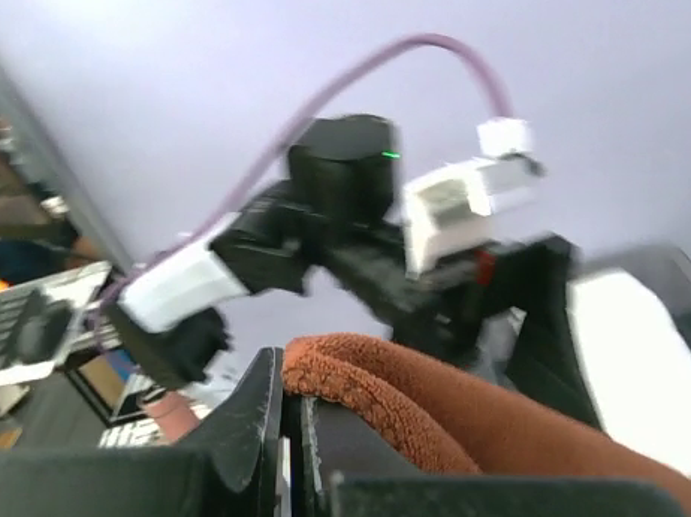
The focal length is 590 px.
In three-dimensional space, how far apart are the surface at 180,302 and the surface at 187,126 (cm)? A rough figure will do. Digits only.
33
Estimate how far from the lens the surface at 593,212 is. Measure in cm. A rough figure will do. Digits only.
87
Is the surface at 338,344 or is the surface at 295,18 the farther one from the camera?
surface at 295,18
